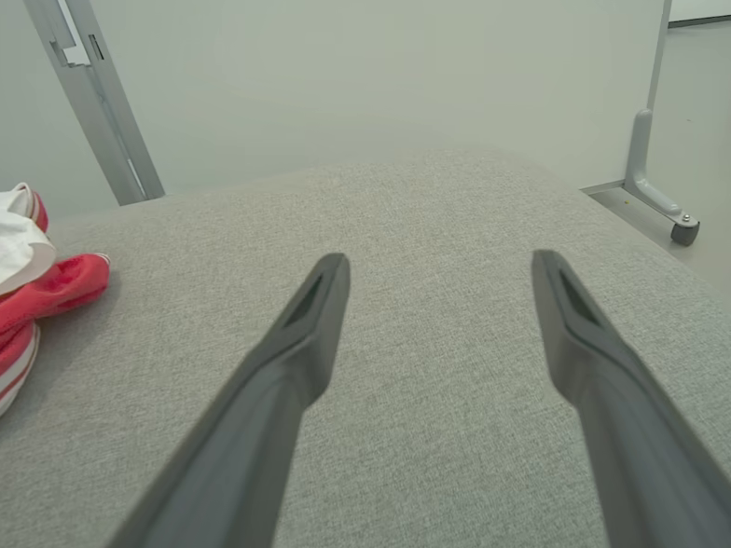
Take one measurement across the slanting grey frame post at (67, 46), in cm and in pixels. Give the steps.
Real size ≈ 8.1 cm
Edges: (47, 55), (101, 32)
Size in the image = sqrt((101 - 47)^2 + (55 - 32)^2) = 59 px
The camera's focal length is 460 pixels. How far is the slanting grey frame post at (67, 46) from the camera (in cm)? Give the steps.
Distance = focal length * real size / size in the image = 460 * 8.1 / 59 = 63.2 cm
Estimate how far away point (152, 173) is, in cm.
76.5
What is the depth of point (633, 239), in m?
0.371
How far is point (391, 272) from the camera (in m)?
0.328
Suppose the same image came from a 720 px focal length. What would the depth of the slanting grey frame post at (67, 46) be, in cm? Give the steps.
Distance = focal length * real size / size in the image = 720 * 8.1 / 59 = 98.8 cm
